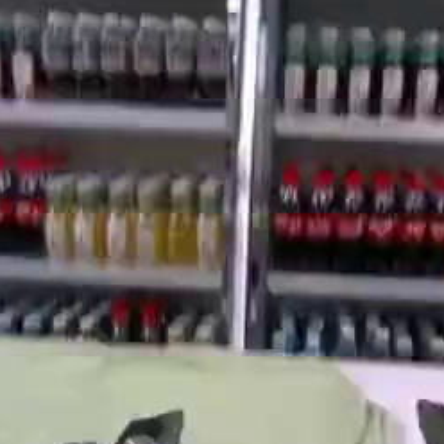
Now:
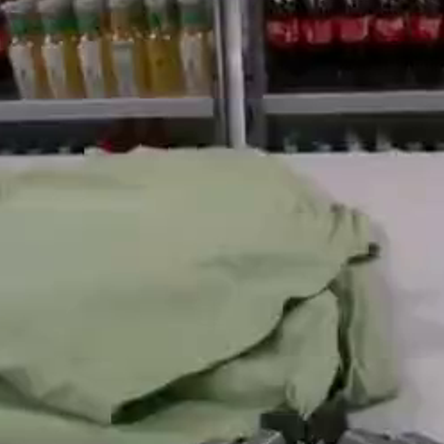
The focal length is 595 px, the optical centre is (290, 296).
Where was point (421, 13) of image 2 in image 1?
[408, 218]
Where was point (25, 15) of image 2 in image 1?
[64, 191]
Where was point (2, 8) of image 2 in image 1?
[44, 183]
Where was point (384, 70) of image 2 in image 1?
[374, 261]
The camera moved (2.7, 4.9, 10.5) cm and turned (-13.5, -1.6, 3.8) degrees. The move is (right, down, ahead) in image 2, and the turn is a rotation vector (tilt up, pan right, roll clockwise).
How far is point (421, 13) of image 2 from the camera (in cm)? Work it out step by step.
Same point in image 1: (408, 218)
Lens distortion: small
With the camera's turn undone = (408, 218) rotated by (13.5, 1.6, -3.8) degrees = (423, 58)
Parallax in y = 58 - 13 = 45 px
Pixels from centre = 58 - 296 = -238 px
Depth = (focal length * move down - pixels from centre * move ahead) / parallax = (595 * 4.9 - (-238) * 10.5) / 45 = (2915.5 - (-2499)) / 45 = 5414.5 / 45 = 120.3 cm
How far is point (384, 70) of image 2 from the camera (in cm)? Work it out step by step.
Same point in image 1: (374, 261)
Lens distortion: small
With the camera's turn undone = (374, 261) rotated by (13.5, 1.6, -3.8) degrees = (388, 109)
Parallax in y = 109 - 70 = 39 px
Pixels from centre = 109 - 296 = -187 px
Depth = (focal length * move down - pixels from centre * move ahead) / parallax = (595 * 4.9 - (-187) * 10.5) / 39 = (2915.5 - (-1963.5)) / 39 = 4879 / 39 = 125.1 cm
